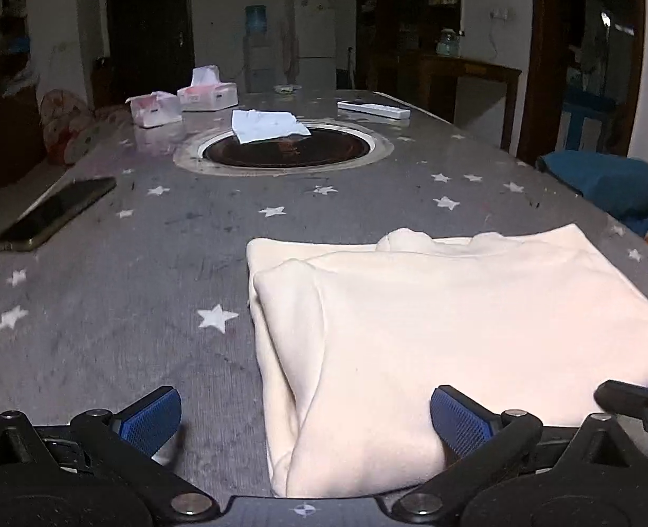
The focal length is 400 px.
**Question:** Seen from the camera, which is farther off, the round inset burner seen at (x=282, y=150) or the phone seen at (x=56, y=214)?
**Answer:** It's the round inset burner.

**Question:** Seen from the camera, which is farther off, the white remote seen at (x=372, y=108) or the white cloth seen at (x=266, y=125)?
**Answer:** It's the white remote.

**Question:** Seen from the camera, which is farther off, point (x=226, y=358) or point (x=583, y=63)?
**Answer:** It's point (x=583, y=63).

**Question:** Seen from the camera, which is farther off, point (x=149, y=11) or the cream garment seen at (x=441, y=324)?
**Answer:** It's point (x=149, y=11).

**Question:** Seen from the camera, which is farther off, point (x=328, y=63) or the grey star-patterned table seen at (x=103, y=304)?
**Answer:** It's point (x=328, y=63).

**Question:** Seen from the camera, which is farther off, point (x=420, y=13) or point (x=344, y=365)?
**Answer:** It's point (x=420, y=13).

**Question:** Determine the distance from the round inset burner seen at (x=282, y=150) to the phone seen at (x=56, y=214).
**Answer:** approx 31.1 cm

